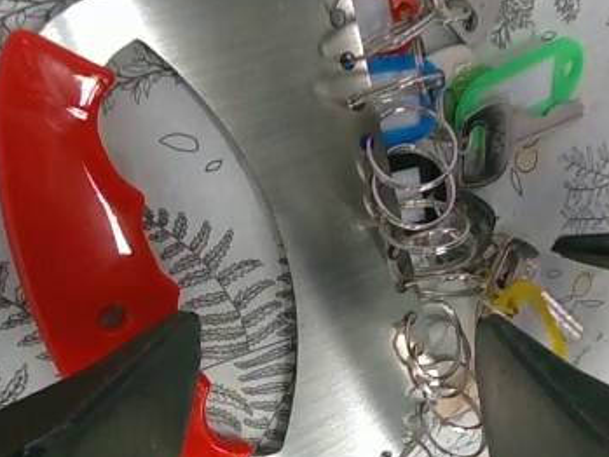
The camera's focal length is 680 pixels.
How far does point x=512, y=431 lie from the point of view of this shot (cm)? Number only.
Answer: 11.6
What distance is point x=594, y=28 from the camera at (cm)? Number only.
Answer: 20.1
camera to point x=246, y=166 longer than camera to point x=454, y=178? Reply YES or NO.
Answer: NO.
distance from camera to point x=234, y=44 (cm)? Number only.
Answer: 15.2
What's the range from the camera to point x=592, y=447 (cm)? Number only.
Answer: 7.8
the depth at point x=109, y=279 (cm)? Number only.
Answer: 14.5
